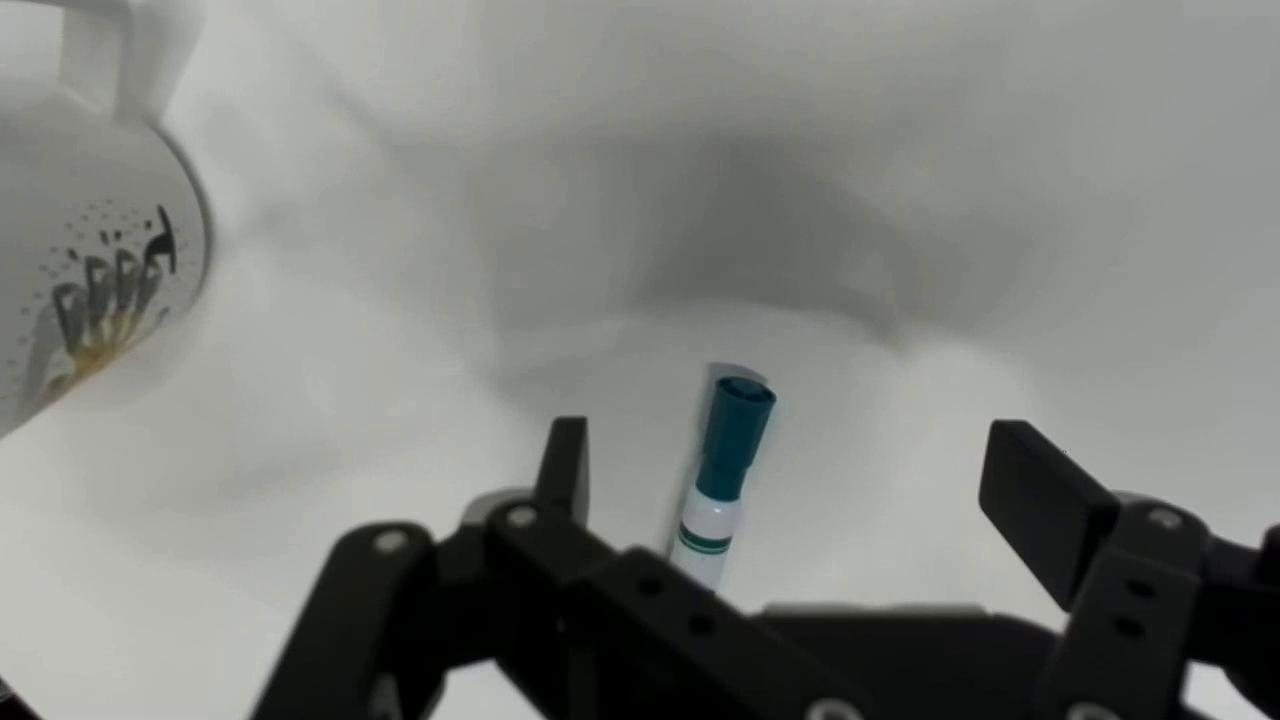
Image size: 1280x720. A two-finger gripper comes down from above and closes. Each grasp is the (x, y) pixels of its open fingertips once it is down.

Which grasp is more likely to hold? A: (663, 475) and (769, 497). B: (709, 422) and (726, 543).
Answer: A

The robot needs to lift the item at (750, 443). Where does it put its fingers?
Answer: [[705, 586], [749, 360]]

